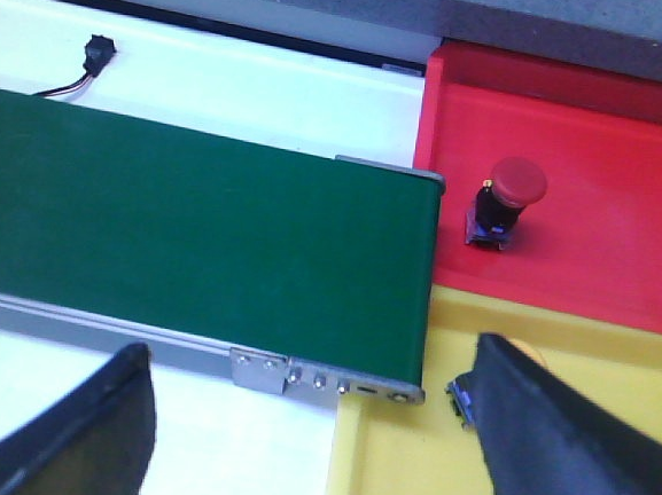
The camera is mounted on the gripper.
> If the red button at column 518, row 178 were nudged slightly rightward in the image, would it get farther sideways from the black plug at column 100, row 50?
1: yes
2: no
1
> If you swept your gaze across the photo from one side edge to the other, which edge, right or left, should you start from to reach the black plug at column 100, row 50 as late as possible?
1: right
2: left
1
